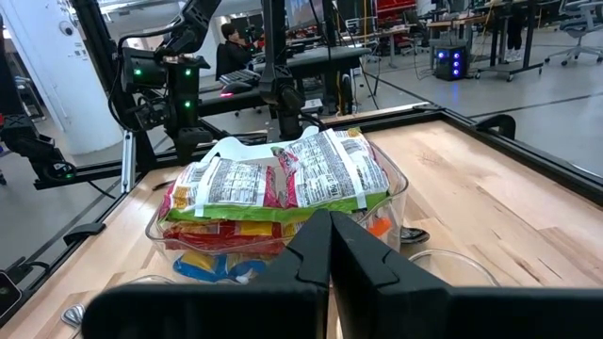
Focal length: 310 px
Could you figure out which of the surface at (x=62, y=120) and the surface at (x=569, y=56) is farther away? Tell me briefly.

Probably the surface at (x=569, y=56).

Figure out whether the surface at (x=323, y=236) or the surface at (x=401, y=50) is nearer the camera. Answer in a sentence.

Pretty sure it's the surface at (x=323, y=236).

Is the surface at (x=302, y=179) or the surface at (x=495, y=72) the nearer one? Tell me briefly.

Closer: the surface at (x=302, y=179)

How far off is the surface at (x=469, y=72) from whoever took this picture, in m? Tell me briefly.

Approximately 4.70m.

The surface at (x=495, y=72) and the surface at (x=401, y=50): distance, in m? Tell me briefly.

Roughly 1.53m in a straight line.

